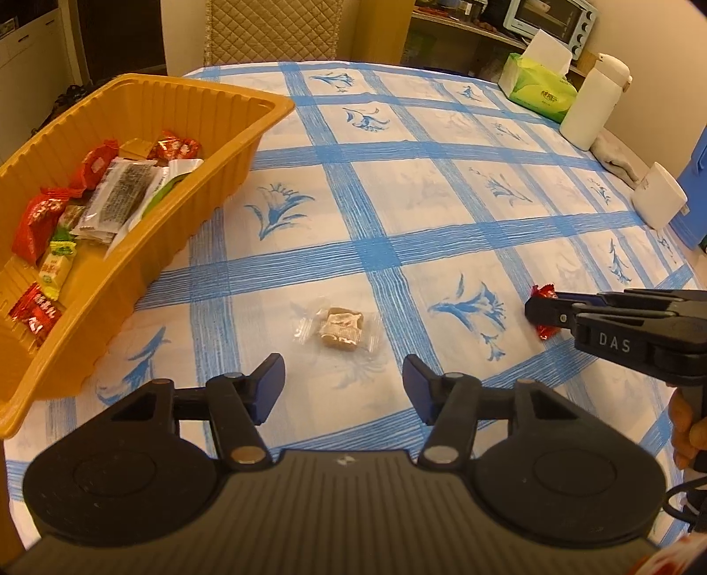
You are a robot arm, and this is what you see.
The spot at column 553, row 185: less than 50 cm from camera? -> yep
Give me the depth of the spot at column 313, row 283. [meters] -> 0.208 m
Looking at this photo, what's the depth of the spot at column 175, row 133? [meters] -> 0.252 m
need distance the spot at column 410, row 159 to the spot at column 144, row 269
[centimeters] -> 25.1 cm
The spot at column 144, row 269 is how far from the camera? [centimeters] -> 16.4 cm
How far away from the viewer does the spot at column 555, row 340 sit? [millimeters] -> 209 mm
